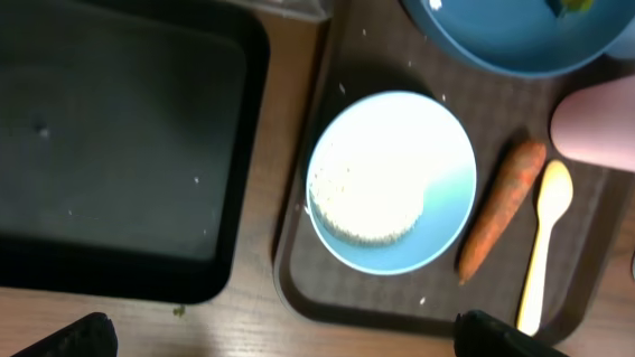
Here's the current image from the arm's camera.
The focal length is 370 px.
What's the along-axis gap between the gripper tips and the pale yellow spoon at x=557, y=186 (centimeters)? Round it. Answer: About 21 cm.
Is the gripper to the left of the pale yellow spoon at x=557, y=186 in the image? Reply YES or NO. Answer: YES.
